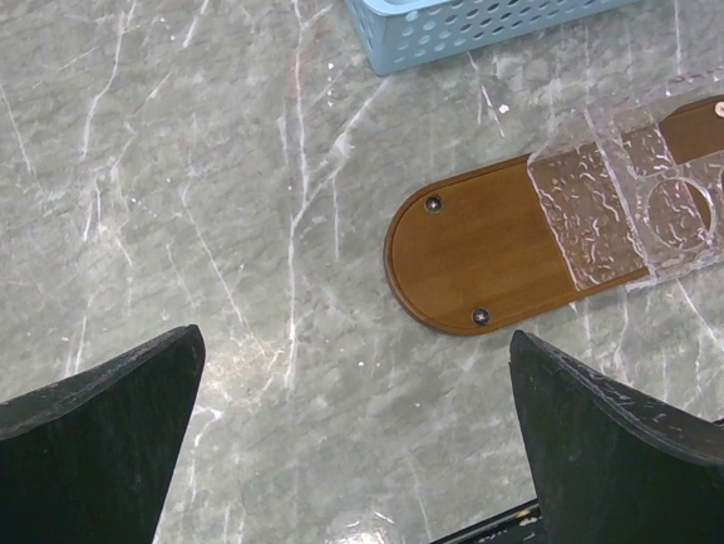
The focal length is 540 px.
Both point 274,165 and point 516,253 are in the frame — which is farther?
point 274,165

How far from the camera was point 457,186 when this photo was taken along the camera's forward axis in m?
0.346

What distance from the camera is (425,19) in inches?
12.72

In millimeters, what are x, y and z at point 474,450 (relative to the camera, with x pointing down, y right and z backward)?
(114, 72, -342)

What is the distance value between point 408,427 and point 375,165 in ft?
0.578

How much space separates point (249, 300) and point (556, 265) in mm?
198

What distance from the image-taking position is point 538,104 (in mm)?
393

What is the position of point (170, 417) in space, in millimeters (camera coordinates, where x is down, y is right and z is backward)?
(34, -45, -128)

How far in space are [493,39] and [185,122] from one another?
22.6cm

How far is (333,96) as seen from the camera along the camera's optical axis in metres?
0.382

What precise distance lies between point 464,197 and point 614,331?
13.9 centimetres

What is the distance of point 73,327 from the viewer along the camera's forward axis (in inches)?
13.35

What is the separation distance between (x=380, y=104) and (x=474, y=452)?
0.800 ft

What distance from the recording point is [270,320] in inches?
13.73

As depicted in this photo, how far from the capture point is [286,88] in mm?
381

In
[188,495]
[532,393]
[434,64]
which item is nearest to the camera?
[532,393]

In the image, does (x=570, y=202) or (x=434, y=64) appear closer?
(x=570, y=202)

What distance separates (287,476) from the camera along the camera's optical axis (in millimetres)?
331

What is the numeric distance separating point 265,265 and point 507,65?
22.9 centimetres

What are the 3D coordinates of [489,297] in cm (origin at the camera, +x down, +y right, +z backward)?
(1.6, 8.0, -33.4)

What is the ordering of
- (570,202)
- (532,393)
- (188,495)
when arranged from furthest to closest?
(570,202), (188,495), (532,393)

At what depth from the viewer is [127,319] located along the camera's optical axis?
0.342 m

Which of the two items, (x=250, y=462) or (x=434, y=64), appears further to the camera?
(x=434, y=64)
